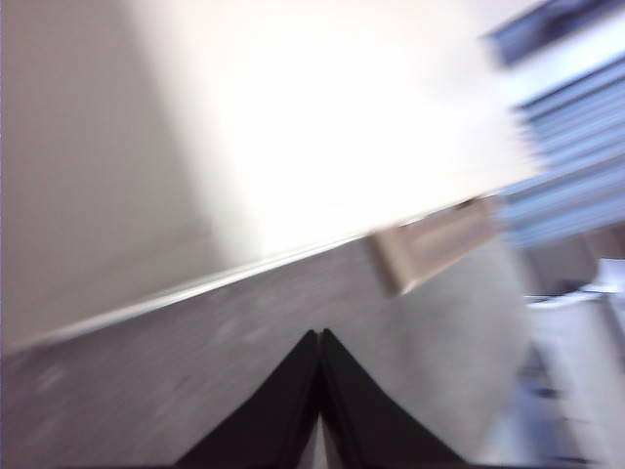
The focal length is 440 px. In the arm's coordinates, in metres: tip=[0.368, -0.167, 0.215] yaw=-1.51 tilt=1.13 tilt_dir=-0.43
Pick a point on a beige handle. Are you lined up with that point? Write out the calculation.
Beige handle: at (435, 245)
Spot straight below the gripper: (71, 430)
Error right in the picture ≈ 0.072 m
Error up in the picture ≈ 0.062 m
Picture right, in the arm's axes = (cos(yaw), sin(yaw)) = (cos(-1.51), sin(-1.51)) = (0.061, -0.998)
Picture up, in the arm's axes = (-sin(yaw), cos(yaw)) = (0.998, 0.061)
Move = error right * picture right + error up * picture up = 0.072 * (0.061, -0.998) + 0.062 * (0.998, 0.061) = (0.066, -0.068) m
Target = tip + move = (0.368, -0.167) + (0.066, -0.068) = (0.434, -0.235) m
Length of the move = sqrt(0.066^2 + (-0.068)^2) = 0.095 m
Lined up (within 0.02 m)? 0.095 >= 0.02, so no
